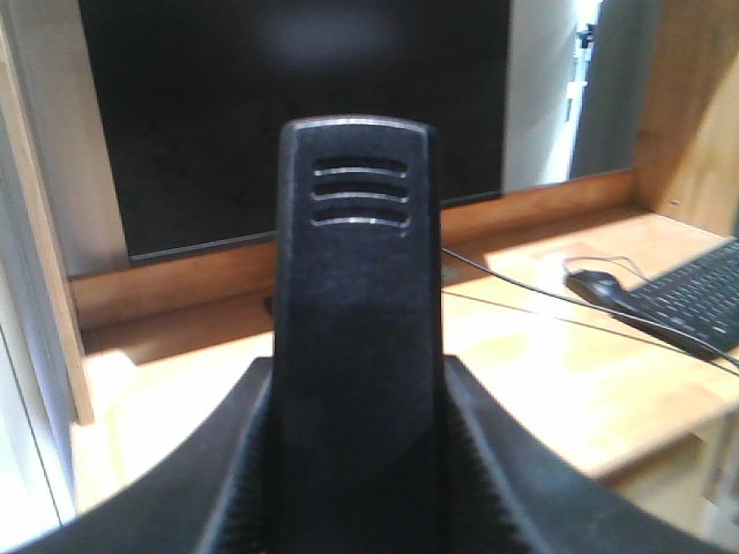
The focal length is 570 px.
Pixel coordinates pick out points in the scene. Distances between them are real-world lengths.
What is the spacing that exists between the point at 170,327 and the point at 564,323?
1.808 ft

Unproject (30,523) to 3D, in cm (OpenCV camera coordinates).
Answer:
(-35.7, 29.9, 63.0)

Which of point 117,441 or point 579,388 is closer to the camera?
point 117,441

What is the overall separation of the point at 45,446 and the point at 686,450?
714 millimetres

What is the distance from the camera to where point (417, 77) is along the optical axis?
28.38 inches

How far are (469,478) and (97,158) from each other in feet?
2.561

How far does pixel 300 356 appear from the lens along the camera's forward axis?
0.110 m

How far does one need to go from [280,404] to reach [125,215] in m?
0.571

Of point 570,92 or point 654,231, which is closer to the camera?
point 654,231

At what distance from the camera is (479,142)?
2.593ft

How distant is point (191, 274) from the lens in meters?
0.850

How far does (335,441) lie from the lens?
10.6 centimetres

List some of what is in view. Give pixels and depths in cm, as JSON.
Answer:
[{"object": "stapler", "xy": [358, 323], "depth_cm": 11.2}]

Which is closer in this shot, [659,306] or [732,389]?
[732,389]

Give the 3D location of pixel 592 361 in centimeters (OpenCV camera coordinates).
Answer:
(29.2, 13.6, 70.8)

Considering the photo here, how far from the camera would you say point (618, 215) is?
1.181 meters

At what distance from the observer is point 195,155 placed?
0.635 meters

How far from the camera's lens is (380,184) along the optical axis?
0.389 ft
